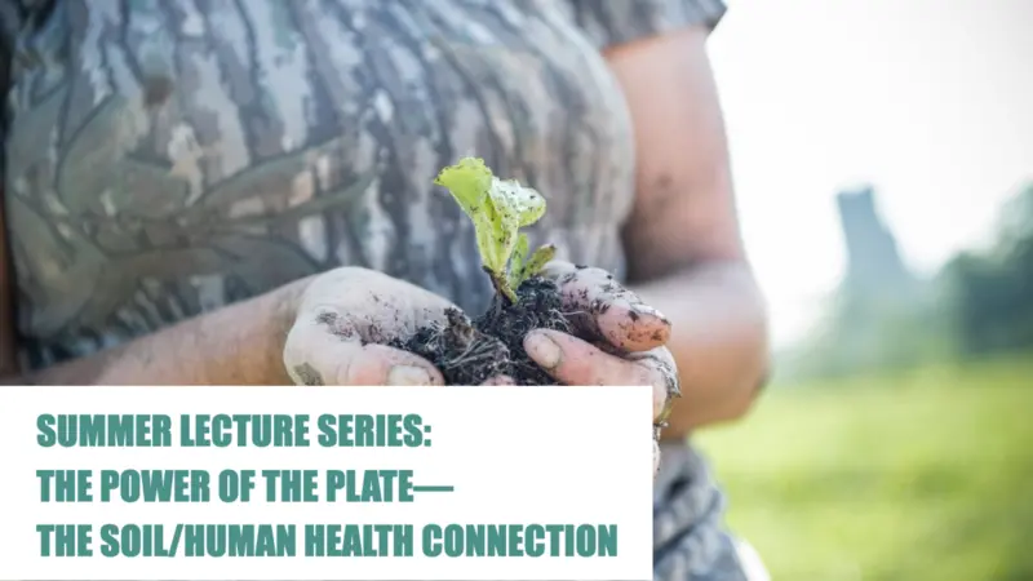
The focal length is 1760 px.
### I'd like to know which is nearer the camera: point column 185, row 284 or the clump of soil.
the clump of soil

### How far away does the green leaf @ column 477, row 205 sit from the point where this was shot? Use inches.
36.1 in

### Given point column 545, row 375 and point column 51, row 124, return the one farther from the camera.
point column 51, row 124

